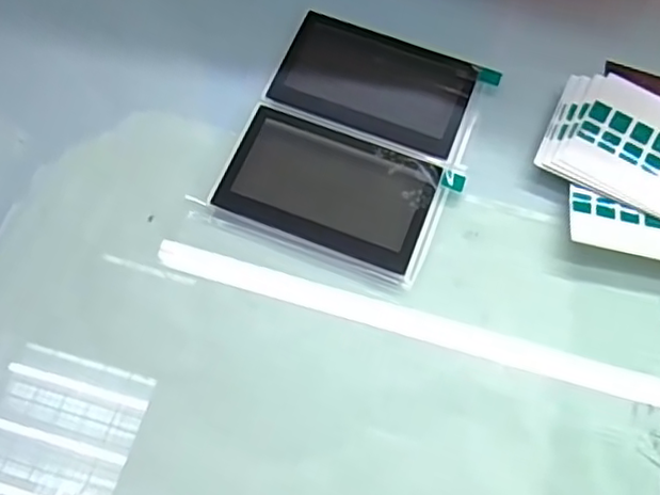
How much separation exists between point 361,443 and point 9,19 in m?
0.26

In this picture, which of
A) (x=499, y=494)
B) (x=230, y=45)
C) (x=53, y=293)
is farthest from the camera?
(x=230, y=45)

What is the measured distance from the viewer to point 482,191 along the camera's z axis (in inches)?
11.52

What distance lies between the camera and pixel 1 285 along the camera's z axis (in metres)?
0.27

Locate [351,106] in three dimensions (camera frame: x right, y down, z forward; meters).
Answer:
(0.010, -0.064, 0.305)

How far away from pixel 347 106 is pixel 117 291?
0.420 feet

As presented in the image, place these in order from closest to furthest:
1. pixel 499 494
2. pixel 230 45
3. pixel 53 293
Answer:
pixel 499 494, pixel 53 293, pixel 230 45

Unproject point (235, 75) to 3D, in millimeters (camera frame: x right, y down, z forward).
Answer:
(-43, -77, 303)

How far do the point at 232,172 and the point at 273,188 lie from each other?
0.02 m

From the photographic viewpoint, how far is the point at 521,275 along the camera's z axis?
0.28 meters

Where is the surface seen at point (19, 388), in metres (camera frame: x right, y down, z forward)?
(-0.115, 0.053, 0.252)

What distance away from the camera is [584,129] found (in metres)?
0.30

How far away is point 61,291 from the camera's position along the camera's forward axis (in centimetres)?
27.0

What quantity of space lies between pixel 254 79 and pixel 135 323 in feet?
0.39

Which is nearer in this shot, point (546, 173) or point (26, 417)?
point (26, 417)

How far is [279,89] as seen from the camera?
30.4cm

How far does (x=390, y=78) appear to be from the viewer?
31.3cm

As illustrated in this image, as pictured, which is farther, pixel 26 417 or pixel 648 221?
pixel 648 221

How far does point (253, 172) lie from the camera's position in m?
0.29

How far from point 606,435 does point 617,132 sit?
131 mm

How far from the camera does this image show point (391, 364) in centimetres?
25.6

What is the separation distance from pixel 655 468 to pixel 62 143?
27.3cm

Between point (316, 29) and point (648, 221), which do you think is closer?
point (648, 221)
